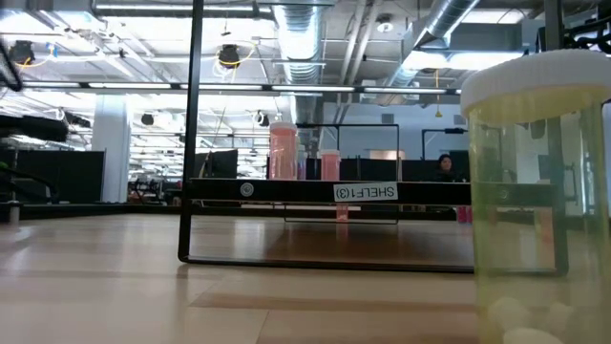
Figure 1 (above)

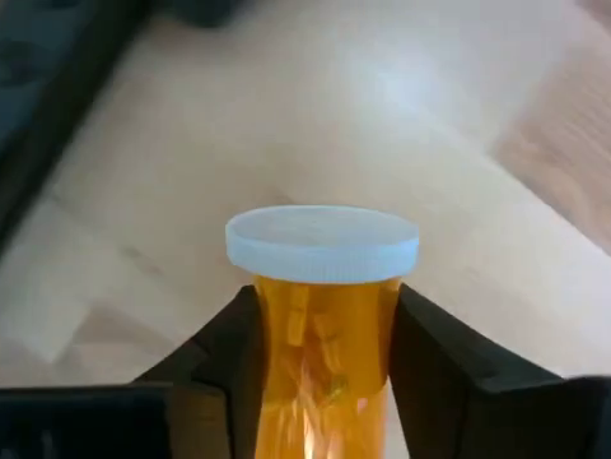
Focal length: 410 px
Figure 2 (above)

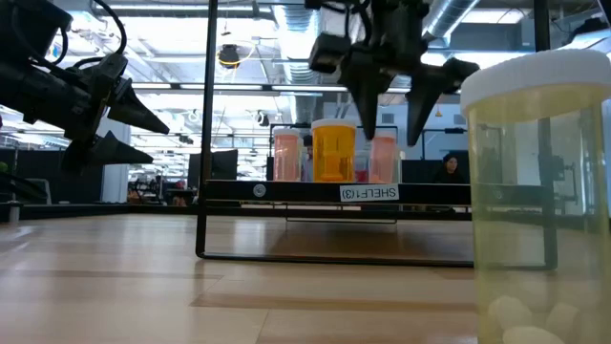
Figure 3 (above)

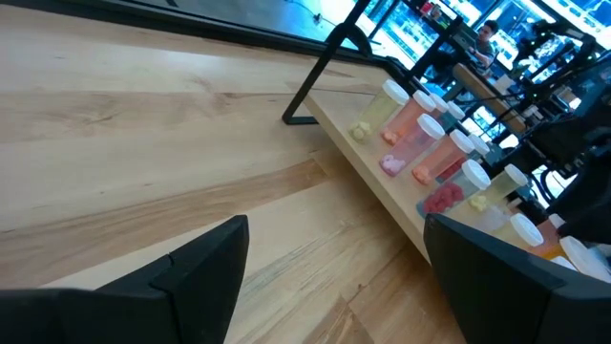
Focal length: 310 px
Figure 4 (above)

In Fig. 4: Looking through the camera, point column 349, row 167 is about 35.3cm away.
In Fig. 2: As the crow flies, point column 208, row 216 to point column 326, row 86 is 5.0cm.
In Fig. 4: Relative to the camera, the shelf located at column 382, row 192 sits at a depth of 28.1cm.
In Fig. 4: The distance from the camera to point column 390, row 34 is 352.0cm.
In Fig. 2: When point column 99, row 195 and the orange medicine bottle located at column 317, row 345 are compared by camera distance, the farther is point column 99, row 195.
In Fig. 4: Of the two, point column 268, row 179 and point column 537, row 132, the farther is point column 537, row 132.
